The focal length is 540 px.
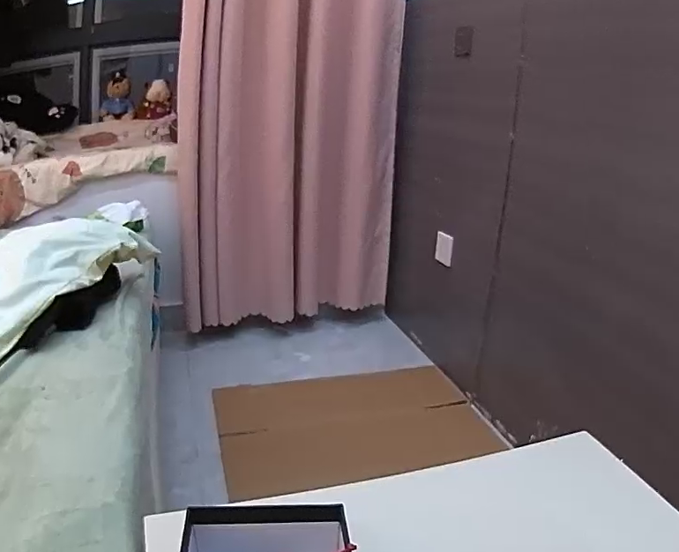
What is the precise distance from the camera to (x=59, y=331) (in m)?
0.77

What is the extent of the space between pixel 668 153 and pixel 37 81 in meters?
2.64

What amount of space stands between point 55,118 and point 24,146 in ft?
1.17

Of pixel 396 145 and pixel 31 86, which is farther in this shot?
pixel 31 86

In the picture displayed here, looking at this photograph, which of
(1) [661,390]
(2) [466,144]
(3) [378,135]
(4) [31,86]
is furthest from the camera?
(4) [31,86]

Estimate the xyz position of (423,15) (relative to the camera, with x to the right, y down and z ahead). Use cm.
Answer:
(25.5, -89.2, 166.5)

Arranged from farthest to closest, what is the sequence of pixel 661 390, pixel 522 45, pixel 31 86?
pixel 31 86, pixel 522 45, pixel 661 390

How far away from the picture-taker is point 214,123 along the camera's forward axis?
161.3 centimetres

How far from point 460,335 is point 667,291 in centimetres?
75.2

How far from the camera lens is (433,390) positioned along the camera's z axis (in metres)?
1.52

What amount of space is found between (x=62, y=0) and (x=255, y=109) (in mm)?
1534

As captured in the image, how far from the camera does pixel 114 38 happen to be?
7.768 ft

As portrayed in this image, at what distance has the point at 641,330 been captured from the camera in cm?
86.1

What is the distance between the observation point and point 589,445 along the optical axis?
49.7 cm

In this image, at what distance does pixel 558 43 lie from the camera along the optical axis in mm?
1056

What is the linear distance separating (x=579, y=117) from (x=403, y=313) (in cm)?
104.9

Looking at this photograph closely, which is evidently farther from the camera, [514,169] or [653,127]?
[514,169]

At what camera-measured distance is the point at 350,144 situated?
69.84 inches

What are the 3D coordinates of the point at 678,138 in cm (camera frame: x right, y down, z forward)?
(55.1, -26.9, 77.1)

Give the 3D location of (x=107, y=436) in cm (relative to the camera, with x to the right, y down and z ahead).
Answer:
(-24.5, 15.4, 51.1)

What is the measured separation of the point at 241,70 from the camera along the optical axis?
159.3 cm

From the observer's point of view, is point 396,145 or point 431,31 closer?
point 431,31

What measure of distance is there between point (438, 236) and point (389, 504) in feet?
4.18
